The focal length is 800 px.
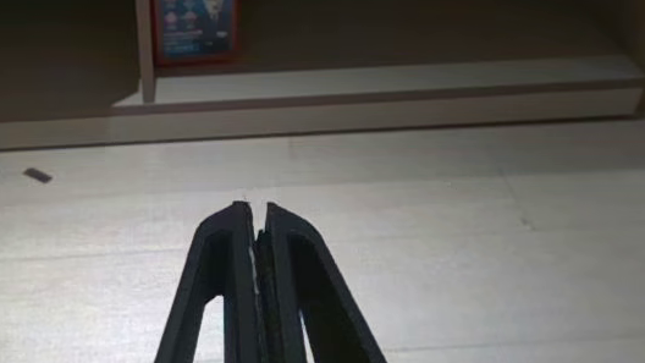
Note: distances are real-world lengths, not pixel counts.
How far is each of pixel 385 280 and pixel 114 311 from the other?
0.356 metres

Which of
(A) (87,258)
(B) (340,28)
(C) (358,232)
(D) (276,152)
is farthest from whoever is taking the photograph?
(B) (340,28)

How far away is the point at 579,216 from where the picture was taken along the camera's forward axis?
1207mm

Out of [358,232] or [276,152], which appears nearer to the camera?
[358,232]

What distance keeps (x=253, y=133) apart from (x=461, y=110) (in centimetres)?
33.1

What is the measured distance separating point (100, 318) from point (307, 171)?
415 mm

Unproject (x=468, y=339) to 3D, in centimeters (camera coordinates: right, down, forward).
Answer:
(17.4, 19.3, 99.8)

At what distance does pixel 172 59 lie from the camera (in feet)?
4.203

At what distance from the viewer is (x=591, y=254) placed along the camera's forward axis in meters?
1.146

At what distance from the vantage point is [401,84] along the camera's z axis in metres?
1.308

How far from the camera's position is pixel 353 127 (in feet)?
4.302

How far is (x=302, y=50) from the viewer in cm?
136.3

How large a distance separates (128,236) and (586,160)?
0.716 m

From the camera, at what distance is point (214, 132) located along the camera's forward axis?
1262mm

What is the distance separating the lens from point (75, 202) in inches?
44.22

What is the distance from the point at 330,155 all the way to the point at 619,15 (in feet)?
1.817

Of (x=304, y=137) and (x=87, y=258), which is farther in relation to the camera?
(x=304, y=137)

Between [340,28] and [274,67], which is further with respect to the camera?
[340,28]

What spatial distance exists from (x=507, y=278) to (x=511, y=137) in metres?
0.329

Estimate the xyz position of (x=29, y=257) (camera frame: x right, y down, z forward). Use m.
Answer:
(-0.396, 0.100, 1.027)

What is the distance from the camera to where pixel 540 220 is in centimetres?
119.4

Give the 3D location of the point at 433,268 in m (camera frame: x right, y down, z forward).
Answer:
(0.142, 0.117, 1.092)

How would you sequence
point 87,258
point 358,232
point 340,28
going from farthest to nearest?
point 340,28, point 358,232, point 87,258
